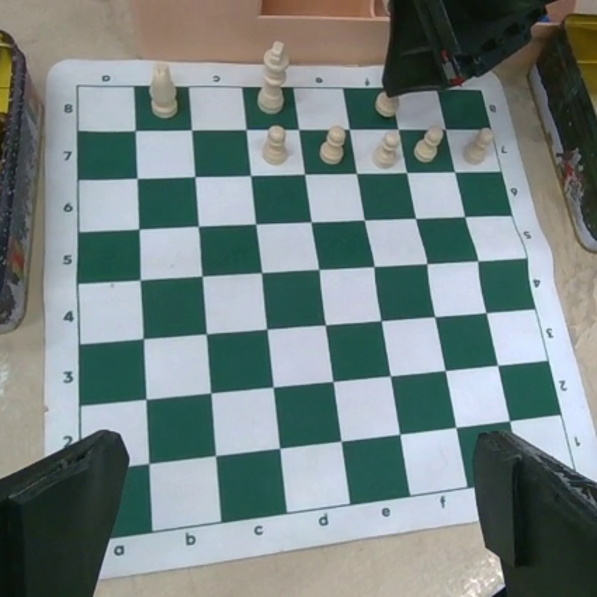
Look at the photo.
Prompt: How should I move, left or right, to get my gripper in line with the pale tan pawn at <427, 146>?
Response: Right

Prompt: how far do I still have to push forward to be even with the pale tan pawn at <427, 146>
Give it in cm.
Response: 31cm

